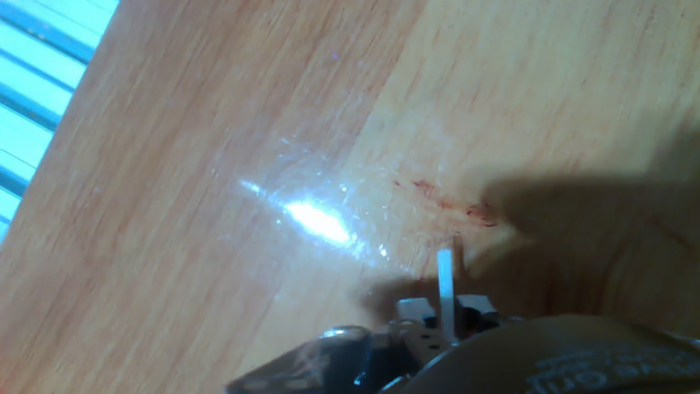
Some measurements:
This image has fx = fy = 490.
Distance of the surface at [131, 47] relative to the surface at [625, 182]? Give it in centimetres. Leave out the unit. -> 29.2
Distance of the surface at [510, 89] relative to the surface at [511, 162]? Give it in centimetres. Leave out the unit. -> 4.1
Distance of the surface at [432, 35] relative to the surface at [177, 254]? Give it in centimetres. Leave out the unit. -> 19.4
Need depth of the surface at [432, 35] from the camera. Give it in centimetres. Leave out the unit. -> 28.1
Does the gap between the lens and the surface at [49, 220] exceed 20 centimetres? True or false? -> True
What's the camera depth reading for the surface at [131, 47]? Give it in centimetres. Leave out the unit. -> 29.6
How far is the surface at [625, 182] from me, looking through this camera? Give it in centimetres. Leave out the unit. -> 27.1
